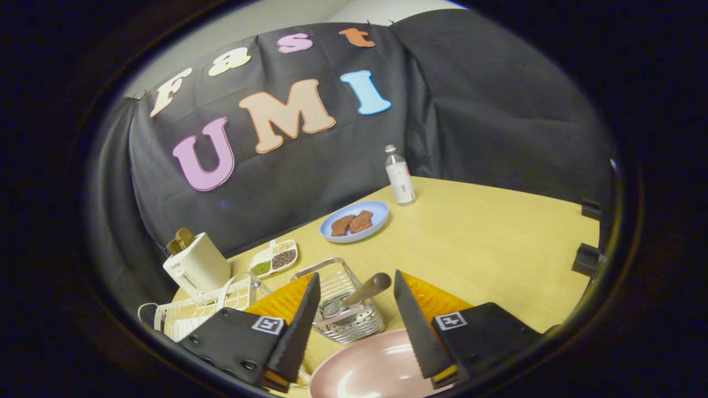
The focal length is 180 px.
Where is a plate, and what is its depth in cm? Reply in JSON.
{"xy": [374, 206], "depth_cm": 57.9}
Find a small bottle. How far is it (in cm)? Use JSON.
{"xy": [396, 167], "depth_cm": 50.4}
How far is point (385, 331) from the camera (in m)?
0.178
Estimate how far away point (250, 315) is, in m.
0.063
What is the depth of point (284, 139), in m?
0.648
